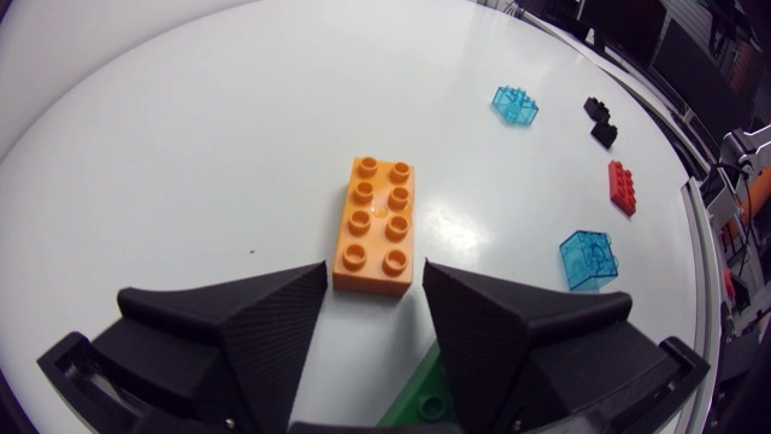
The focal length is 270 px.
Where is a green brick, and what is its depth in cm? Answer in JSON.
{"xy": [419, 396], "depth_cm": 7.9}
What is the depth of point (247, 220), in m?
0.130
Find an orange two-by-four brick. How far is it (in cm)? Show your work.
Pixel: (376, 226)
Edge pixels: (341, 221), (414, 231)
Apparent size = √((414 - 341)² + (231 - 221)²) = 74 px
Real size ≈ 3.1 cm
Depth = focal length × real size / apparent size = 270 × 3.1 / 74 = 11.3 cm
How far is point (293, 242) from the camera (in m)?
0.126
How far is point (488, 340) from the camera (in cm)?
6.4
